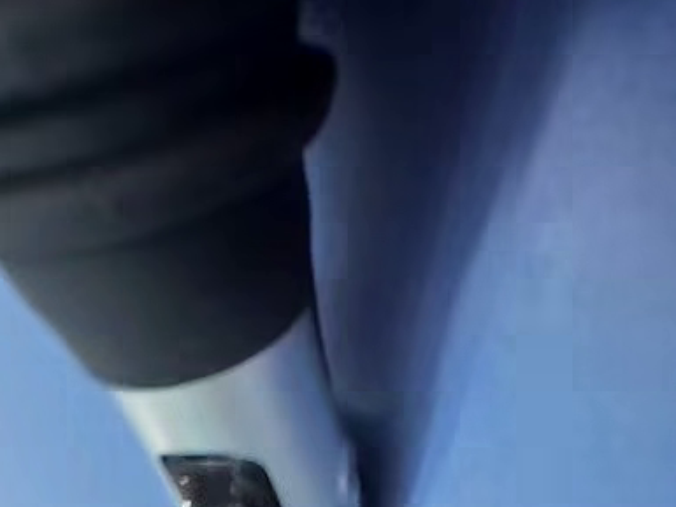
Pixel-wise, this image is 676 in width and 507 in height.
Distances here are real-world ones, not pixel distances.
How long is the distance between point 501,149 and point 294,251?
4.0 centimetres

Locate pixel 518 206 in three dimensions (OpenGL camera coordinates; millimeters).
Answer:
(29, 8, -88)

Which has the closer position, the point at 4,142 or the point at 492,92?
the point at 4,142

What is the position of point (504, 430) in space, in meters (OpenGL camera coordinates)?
(0.029, -0.031, -0.092)

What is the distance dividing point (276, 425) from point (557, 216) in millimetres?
54

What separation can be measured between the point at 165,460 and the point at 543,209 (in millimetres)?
71

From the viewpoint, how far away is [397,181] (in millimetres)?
97

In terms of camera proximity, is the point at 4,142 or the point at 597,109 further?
the point at 597,109

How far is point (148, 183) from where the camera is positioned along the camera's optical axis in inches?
2.22

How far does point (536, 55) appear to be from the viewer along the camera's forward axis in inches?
3.35

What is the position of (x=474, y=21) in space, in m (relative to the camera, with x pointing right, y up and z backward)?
(0.022, 0.038, -0.089)

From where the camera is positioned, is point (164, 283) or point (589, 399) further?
point (589, 399)

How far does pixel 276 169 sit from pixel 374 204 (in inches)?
1.48

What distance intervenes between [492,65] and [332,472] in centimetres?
7.3

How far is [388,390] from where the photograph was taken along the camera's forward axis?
100 millimetres

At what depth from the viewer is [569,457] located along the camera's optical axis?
0.301 feet

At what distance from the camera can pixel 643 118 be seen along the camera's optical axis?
0.079 metres

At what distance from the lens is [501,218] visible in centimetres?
8.9

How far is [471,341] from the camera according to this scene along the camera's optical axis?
92 mm

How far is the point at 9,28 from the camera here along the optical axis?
0.158ft

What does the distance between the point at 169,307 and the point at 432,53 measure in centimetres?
6.2
